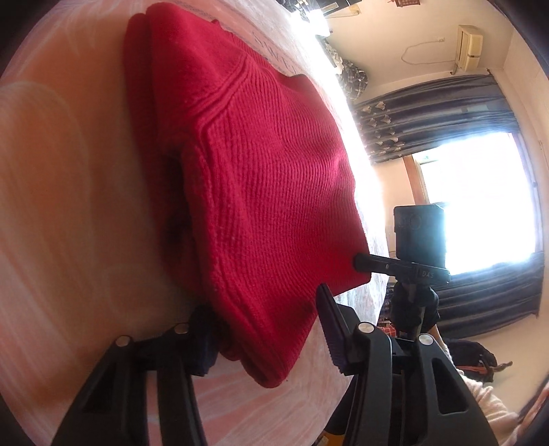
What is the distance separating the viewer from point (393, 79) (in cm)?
186.7

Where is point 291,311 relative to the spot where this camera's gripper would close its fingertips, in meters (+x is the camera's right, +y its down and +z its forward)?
(0.010, 0.007, -0.024)

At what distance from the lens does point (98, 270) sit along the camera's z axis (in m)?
0.06

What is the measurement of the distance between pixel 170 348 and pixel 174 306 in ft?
0.08

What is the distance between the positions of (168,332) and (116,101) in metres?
0.11

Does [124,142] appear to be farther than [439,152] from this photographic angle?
No

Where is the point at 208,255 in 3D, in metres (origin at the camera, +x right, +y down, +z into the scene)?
(-0.023, 0.008, 0.072)

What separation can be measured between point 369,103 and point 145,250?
2983 mm

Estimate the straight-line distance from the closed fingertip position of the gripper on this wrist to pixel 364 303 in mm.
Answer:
302

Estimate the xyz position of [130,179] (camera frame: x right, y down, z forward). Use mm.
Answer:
(-63, -24, 74)

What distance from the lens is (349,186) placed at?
0.667ft

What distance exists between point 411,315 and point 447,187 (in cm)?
257.6

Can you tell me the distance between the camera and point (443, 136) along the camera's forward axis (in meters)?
1.67

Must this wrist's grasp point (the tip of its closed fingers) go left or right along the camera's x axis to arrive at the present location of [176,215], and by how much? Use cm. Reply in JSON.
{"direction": "left", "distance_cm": 4.6}

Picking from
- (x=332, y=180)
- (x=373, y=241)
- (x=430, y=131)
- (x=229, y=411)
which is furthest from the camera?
(x=430, y=131)

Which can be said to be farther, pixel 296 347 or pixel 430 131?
pixel 430 131

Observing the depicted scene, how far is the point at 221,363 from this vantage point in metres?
0.10

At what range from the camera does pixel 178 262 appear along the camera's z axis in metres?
0.09

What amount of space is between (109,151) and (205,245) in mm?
62

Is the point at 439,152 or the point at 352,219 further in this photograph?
the point at 439,152

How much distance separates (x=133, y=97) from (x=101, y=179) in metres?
0.05

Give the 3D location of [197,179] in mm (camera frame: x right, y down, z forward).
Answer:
(-27, -19, 70)

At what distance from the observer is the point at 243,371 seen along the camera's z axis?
0.11 m

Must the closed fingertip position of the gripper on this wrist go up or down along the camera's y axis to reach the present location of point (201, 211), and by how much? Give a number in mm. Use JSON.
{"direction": "up", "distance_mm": 42}

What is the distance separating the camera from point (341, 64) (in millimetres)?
1417

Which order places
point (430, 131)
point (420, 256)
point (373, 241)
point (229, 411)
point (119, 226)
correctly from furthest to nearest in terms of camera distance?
point (430, 131) → point (373, 241) → point (420, 256) → point (229, 411) → point (119, 226)

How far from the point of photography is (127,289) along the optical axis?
0.07 metres
